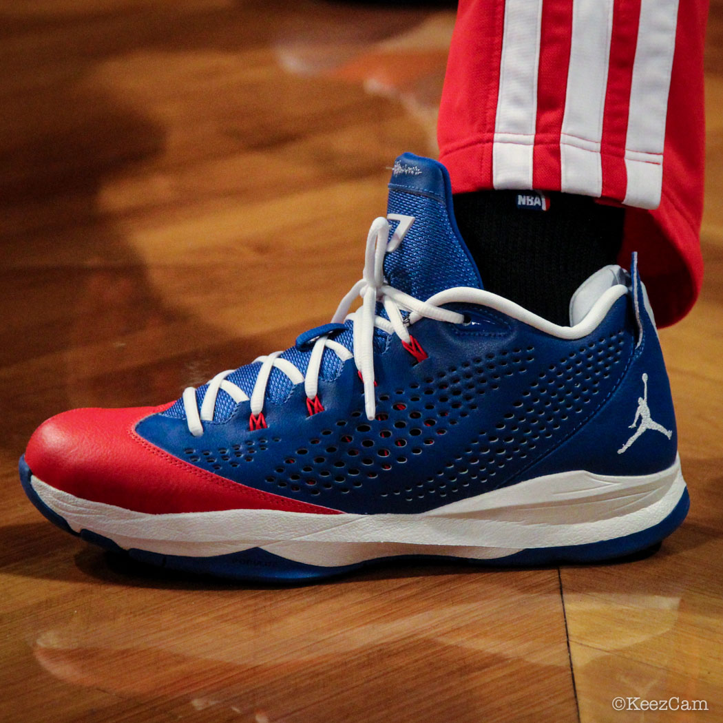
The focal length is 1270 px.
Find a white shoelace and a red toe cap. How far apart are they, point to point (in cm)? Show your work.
White shoelace: pixel (323, 343), depth ≈ 59.9 cm
Red toe cap: pixel (133, 467), depth ≈ 58.6 cm
Offset in the image plane ≈ 10.5 cm
Depth offset = 59.9 - 58.6 = 1.3 cm
Distance = sqrt(offset in the image plane^2 + depth offset^2) = sqrt(10.5^2 + 1.3^2) = 10.6 cm
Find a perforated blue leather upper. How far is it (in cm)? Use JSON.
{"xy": [444, 396], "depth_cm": 58.1}
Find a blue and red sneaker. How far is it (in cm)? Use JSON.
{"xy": [394, 427], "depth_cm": 58.3}
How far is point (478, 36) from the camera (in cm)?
59.0
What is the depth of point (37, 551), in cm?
61.7
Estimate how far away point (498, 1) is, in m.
0.579
